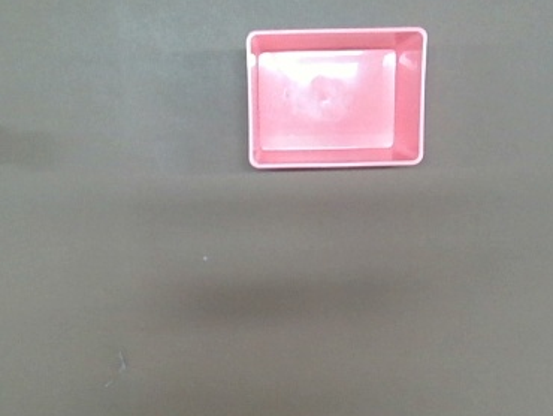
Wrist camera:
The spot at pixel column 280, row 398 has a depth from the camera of 0.592 metres.
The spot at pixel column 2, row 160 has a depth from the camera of 0.543 metres.
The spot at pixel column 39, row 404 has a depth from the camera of 0.583 metres.
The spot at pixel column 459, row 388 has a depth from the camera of 0.597 metres.
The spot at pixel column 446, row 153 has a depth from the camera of 0.558 metres.
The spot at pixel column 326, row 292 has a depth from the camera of 0.576 metres.
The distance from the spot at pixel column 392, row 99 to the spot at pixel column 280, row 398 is 0.319 metres.
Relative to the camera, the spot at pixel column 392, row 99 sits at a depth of 0.547 metres.
